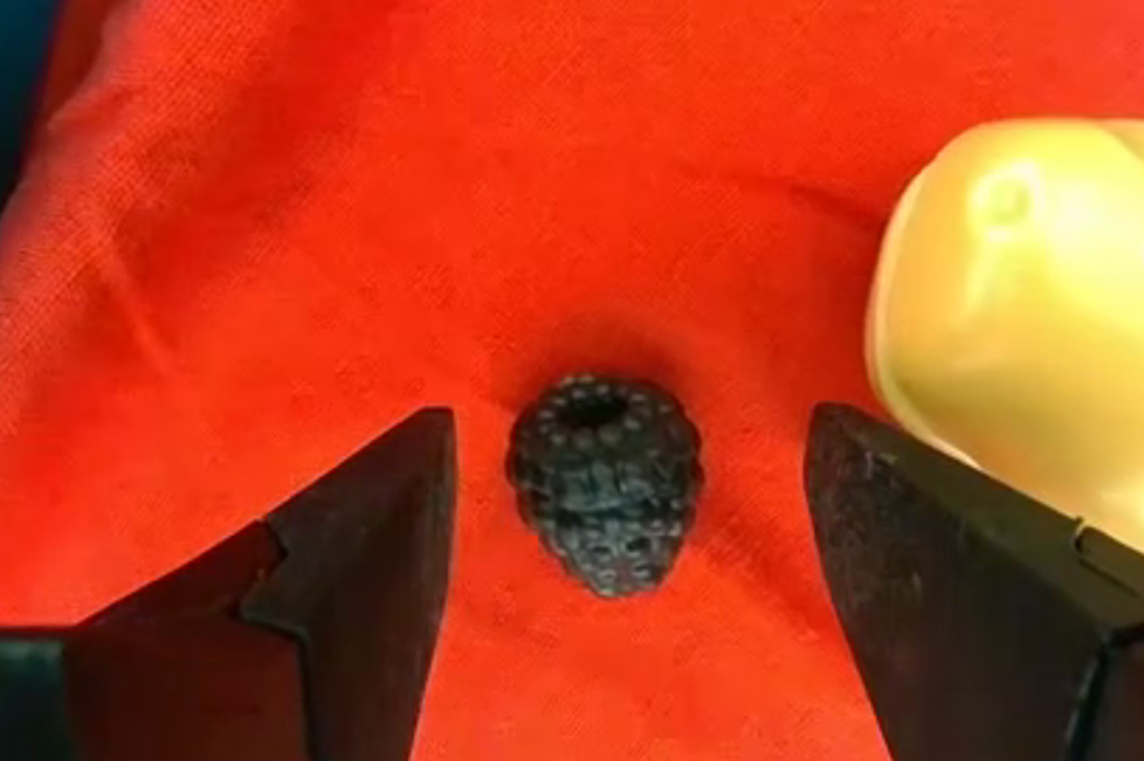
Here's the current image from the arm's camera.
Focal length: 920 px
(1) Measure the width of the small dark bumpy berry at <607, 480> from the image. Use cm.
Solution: ~2.3cm.
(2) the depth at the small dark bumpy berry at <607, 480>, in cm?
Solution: ~11.2cm.
